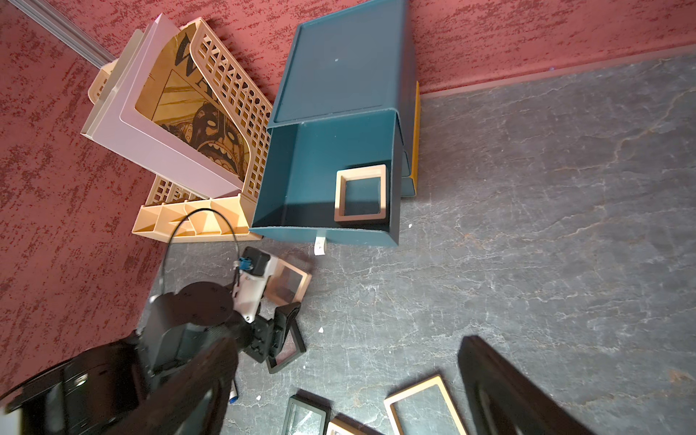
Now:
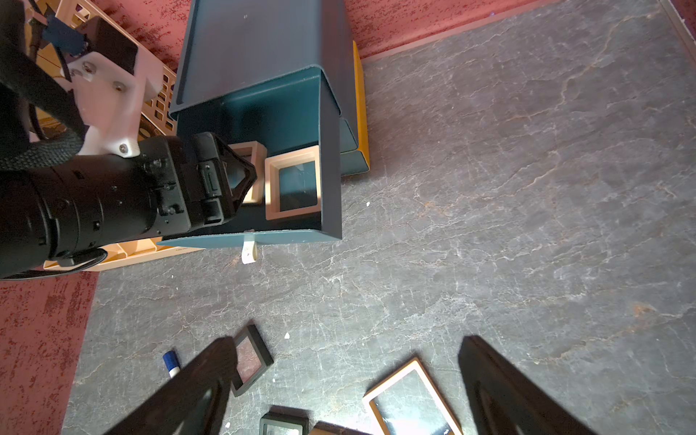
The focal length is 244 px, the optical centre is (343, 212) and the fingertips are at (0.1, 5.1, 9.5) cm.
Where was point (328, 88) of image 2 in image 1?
[399, 126]
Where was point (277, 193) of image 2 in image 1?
[343, 200]
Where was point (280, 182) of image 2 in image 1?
[347, 191]
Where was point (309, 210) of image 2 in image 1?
[372, 217]
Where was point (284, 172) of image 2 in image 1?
[351, 183]
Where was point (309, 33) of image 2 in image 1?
[388, 81]
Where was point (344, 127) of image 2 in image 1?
[404, 156]
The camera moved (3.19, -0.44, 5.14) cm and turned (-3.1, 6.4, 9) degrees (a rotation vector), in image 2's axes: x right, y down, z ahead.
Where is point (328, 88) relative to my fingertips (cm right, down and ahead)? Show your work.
Same point in image 1: (399, 126)
Lens distortion: small
With the camera's turn undone = (399, 126) rotated by (3.1, -6.4, -9) degrees = (357, 107)
Disparity in x = 357 − 328 = 29 px
Pixels from centre = 357 − 343 = 14 px
Depth = (focal length × move right − pixels from centre × move ahead) / disparity = (244 × 3.19 − 14 × 5.14) / 29 = (778.36 − 71.96) / 29 = 706.4 / 29 = 24.4 cm
Right of the camera ≈ -1.4 cm
Down from the camera ≈ -11.6 cm
Offset = (right, down, depth) − fingertips = (-1.4, -11.6, 24.4) − (0.1, 5.1, 9.5) = (-1.5, -16.7, 14.9) cm
Between the fingers? no
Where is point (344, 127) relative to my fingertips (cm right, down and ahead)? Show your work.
Same point in image 1: (404, 156)
Lens distortion: small
With the camera's turn undone = (404, 156) rotated by (3.1, -6.4, -9) degrees = (366, 136)
Disparity in x = 366 − 344 = 22 px
Pixels from centre = 366 − 343 = 23 px
Depth = (focal length × move right − pixels from centre × move ahead) / disparity = (244 × 3.19 − 23 × 5.14) / 22 = (778.36 − 118.22) / 22 = 660.14 / 22 = 30.0 cm
Right of the camera ≈ 0.1 cm
Down from the camera ≈ -9.8 cm
Offset = (right, down, depth) − fingertips = (0.1, -9.8, 30.0) − (0.1, 5.1, 9.5) = (0.0, -14.9, 20.5) cm
Between the fingers? no
